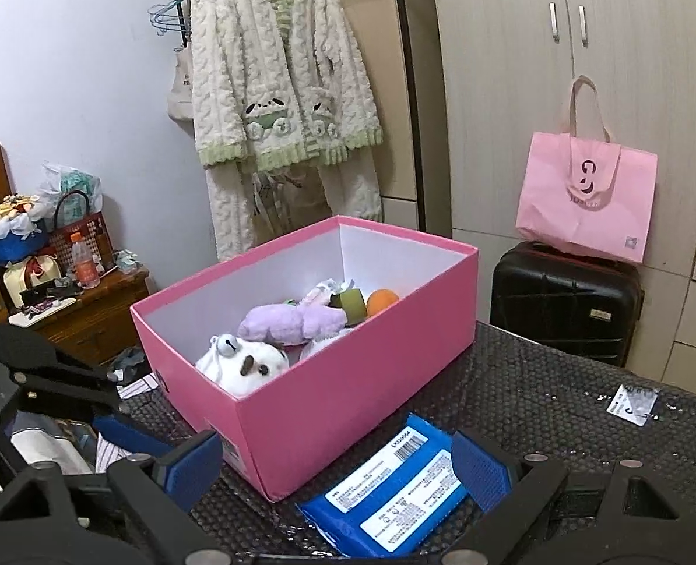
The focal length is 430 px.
Query: What is the distance between the camera and the black suitcase located at (563,308), in mm?
Result: 886 millimetres
Query: Say the depth of the spot at (6,398). Measure in mm.
Result: 151 millimetres
Query: What's the depth of the pink box located at (342,413) in this frame, in mm?
Result: 324 millimetres
Query: Which of these is closer to the viewer: the pink bag located at (587,197) or the spot at (436,159)?
Result: the pink bag located at (587,197)
Query: How far apart, point to point, are the blue soft pack located at (389,506) and the small white sachet located at (633,401), in mm?
Result: 250 millimetres
Query: Estimate the extra distance from the camera to the white plush located at (249,366) compared with the blue soft pack located at (389,506). Measure in mm.
Result: 84 millimetres
